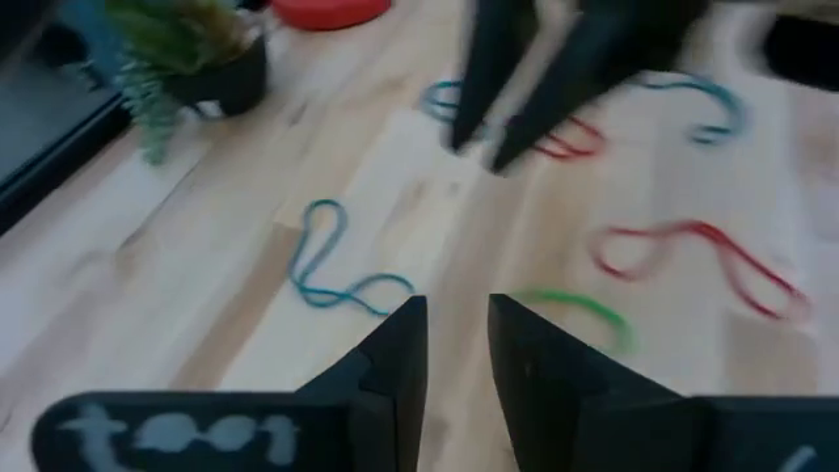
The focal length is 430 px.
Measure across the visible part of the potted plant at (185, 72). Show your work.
Physical span ~ 12.2 cm
Edge pixels: (118, 83), (265, 60)
Span in the image = sqrt((265 - 118)**2 + (83 - 60)**2) = 149 px
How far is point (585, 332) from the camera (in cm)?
24.9
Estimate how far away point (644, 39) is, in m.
0.134
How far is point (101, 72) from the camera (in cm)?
39.3
